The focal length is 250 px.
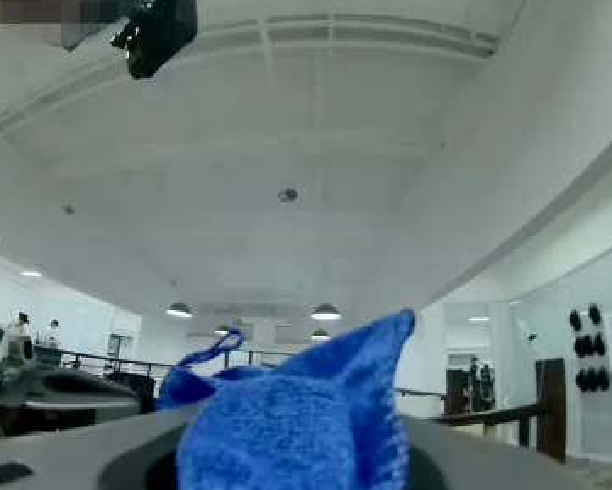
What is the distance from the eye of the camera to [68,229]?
9.871 ft

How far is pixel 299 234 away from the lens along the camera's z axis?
4228 millimetres

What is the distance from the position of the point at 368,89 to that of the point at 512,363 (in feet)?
14.31

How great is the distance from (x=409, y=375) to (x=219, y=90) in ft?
15.75

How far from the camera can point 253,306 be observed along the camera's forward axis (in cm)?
657.5

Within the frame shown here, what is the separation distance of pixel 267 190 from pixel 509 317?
434.0 centimetres

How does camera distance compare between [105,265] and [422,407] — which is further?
[105,265]

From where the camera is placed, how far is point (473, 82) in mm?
1899

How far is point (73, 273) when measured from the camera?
11.249 feet

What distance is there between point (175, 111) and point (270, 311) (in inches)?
215.74

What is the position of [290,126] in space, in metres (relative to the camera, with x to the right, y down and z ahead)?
(-0.147, -1.271, 2.631)

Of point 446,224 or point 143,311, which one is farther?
point 143,311

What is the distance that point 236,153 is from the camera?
2875 mm

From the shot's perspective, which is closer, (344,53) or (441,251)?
(344,53)

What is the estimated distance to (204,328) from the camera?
6.76m

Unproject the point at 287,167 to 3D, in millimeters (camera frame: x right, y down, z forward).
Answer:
(-219, -957, 3085)

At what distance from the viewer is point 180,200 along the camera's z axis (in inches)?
136.39

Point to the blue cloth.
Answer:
(295,443)
